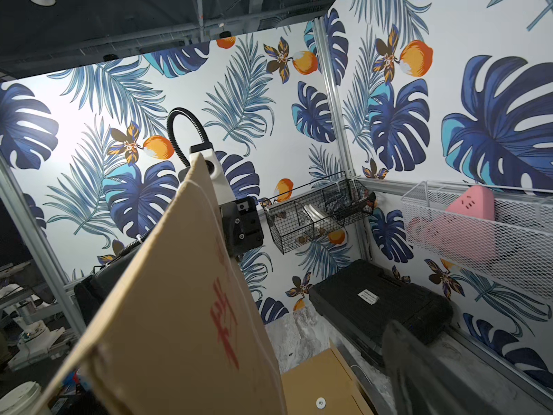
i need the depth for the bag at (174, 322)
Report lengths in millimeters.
83 millimeters
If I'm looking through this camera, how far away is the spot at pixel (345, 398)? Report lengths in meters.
0.578 meters
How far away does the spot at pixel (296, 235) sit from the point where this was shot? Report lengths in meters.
0.739 meters
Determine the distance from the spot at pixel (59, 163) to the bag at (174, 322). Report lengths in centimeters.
85.1 centimeters
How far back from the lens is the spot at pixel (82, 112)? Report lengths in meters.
0.672 meters
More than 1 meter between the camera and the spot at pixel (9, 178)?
no
